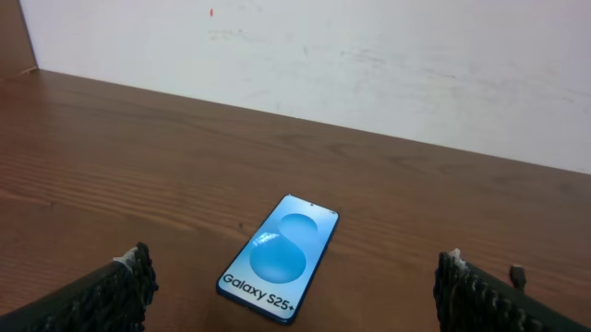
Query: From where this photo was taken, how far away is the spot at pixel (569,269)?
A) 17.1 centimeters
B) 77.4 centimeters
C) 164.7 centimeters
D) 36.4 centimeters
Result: D) 36.4 centimeters
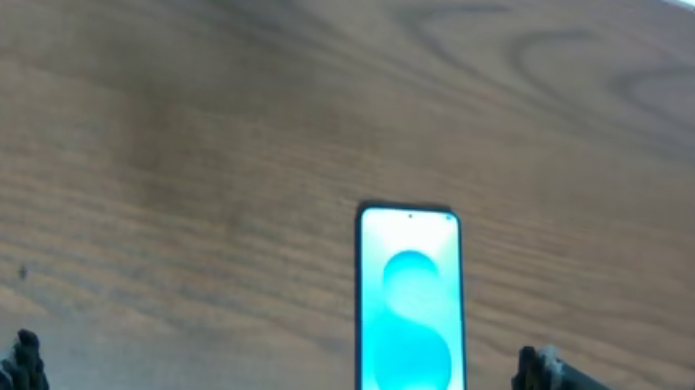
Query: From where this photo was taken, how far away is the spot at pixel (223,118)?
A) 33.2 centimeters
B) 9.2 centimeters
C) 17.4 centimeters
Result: A) 33.2 centimeters
